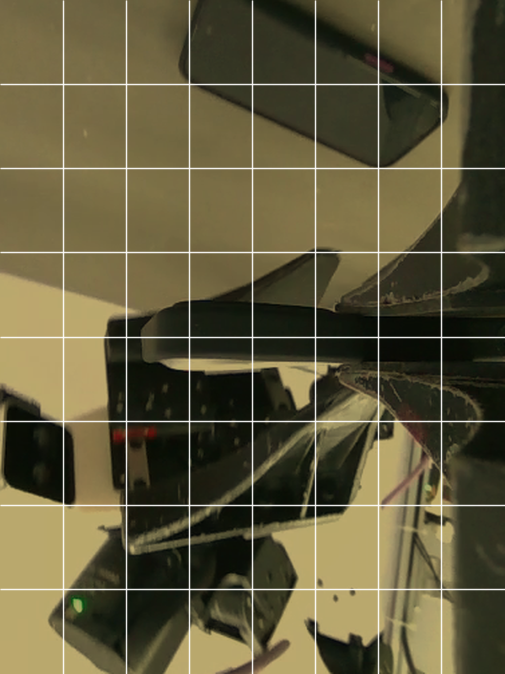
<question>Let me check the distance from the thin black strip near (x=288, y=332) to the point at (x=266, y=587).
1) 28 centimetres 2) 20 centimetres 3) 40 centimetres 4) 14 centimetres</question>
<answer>1) 28 centimetres</answer>
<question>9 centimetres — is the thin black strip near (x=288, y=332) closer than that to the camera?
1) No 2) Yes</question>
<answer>1) No</answer>
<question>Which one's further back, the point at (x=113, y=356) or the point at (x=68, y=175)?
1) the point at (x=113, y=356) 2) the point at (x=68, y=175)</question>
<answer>2) the point at (x=68, y=175)</answer>
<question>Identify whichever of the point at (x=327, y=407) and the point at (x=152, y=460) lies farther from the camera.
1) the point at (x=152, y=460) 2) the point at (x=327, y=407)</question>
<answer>1) the point at (x=152, y=460)</answer>
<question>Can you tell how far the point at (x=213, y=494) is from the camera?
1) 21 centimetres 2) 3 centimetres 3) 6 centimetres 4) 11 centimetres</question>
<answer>1) 21 centimetres</answer>
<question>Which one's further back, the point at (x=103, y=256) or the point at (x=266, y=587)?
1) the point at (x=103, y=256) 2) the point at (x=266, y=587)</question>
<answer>1) the point at (x=103, y=256)</answer>
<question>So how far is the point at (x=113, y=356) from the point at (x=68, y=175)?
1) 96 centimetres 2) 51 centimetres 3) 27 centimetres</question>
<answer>3) 27 centimetres</answer>
